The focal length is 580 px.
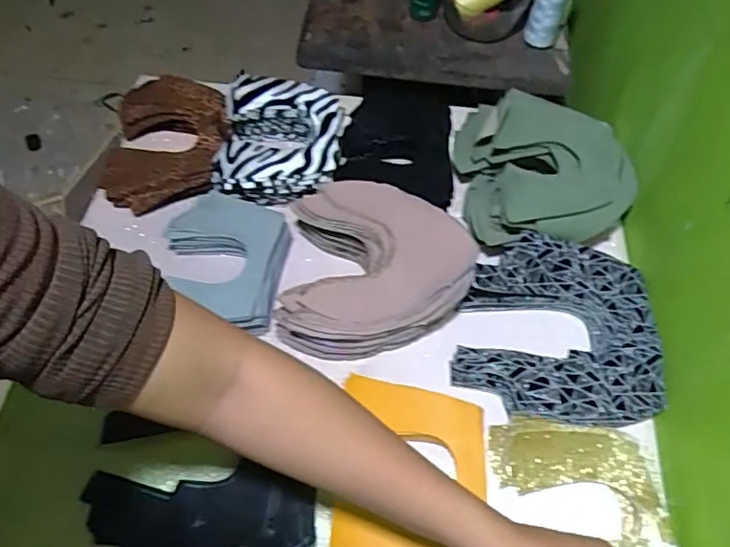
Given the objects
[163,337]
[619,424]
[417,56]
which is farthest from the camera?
[417,56]

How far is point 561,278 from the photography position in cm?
58.7

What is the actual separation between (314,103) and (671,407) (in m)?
0.48

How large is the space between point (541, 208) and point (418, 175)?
0.530 feet

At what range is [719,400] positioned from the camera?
0.46 m

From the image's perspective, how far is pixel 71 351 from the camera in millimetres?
269

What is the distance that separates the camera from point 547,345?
1.974 ft

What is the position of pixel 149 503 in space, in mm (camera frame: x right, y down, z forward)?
(-178, 190, 477)

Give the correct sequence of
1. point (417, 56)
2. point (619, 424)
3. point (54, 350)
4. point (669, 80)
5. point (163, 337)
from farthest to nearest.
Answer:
point (417, 56) → point (669, 80) → point (619, 424) → point (163, 337) → point (54, 350)

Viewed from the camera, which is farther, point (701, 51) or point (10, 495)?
point (701, 51)

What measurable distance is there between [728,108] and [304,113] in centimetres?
42.7

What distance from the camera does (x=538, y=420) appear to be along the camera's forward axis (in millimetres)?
514

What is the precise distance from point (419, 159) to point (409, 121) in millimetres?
49

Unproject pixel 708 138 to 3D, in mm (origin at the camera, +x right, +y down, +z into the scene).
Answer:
(304, -120, 511)

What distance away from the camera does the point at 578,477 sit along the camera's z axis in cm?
50.3

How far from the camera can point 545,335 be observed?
0.61 m

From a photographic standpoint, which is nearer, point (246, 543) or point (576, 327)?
point (246, 543)

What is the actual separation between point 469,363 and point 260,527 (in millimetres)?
236

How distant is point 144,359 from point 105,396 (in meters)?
0.03

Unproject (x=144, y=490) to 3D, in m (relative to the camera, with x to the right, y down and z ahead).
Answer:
(-0.184, 0.181, 0.483)

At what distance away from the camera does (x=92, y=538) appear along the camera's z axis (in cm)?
47.3

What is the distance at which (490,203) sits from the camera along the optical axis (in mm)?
609

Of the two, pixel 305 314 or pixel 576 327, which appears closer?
pixel 305 314
